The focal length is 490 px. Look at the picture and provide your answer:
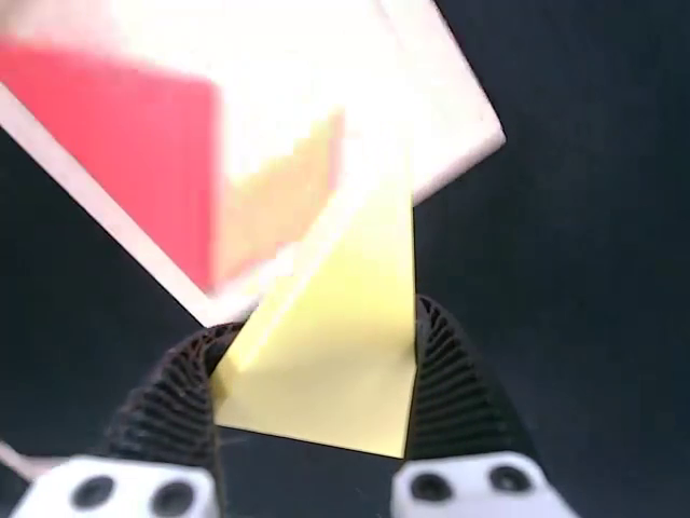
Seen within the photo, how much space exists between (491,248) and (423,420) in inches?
3.83

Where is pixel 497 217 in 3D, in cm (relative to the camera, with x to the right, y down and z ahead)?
(5.5, -1.2, 16.9)

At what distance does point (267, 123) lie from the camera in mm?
155

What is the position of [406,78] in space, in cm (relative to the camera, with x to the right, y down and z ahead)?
(2.1, -5.2, 14.8)

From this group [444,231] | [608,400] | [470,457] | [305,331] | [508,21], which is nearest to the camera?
[470,457]

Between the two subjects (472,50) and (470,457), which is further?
(472,50)

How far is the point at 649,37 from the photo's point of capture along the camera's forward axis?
14.3 cm

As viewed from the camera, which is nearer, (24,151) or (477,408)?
(477,408)

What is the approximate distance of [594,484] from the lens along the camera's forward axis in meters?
0.230

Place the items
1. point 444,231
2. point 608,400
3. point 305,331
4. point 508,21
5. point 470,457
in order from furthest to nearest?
point 608,400 > point 444,231 > point 508,21 > point 305,331 > point 470,457

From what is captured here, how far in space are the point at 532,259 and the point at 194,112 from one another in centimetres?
12.6

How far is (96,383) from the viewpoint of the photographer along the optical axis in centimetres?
20.8

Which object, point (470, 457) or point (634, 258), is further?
point (634, 258)

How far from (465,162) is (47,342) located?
176 mm

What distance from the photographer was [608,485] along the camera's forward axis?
0.230 meters

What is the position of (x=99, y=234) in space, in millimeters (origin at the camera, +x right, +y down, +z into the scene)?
(-85, -6, 176)

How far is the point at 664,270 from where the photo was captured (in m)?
0.177

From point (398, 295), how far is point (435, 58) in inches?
2.98

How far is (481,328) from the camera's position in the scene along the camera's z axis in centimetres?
19.1

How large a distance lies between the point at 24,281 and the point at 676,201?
9.26 inches

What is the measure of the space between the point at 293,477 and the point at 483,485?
18.0 cm

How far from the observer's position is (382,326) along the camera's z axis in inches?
4.67

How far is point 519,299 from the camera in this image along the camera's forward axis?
0.184m
